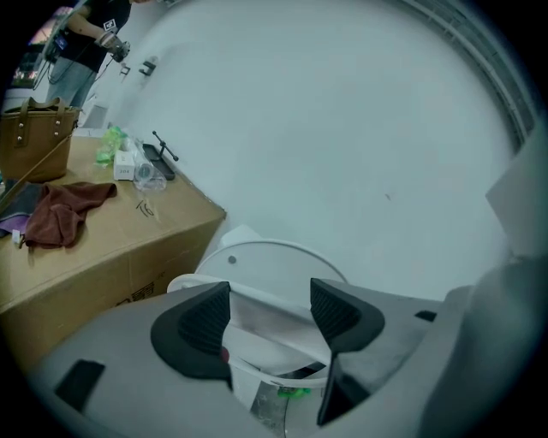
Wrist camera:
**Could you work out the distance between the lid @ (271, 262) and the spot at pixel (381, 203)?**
Approximately 38.6 cm.

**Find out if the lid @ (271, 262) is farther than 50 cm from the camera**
No.

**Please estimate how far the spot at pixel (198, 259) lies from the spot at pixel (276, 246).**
Approximately 44.5 cm.

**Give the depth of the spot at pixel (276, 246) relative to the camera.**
Approximately 20.0 cm.

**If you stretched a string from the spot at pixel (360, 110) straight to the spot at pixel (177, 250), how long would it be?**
Approximately 68.8 cm.

